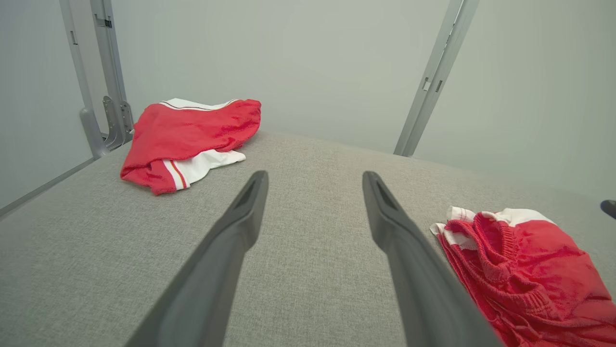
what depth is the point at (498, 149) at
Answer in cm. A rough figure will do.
It's about 73 cm away.
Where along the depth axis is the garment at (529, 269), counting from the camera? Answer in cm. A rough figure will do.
Around 22 cm.
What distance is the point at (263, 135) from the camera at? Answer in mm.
Depth: 442 mm.
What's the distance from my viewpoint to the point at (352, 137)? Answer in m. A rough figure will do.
The depth is 0.74 m.
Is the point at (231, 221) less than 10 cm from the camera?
Yes
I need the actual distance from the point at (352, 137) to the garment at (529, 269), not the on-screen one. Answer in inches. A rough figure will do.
~22 in
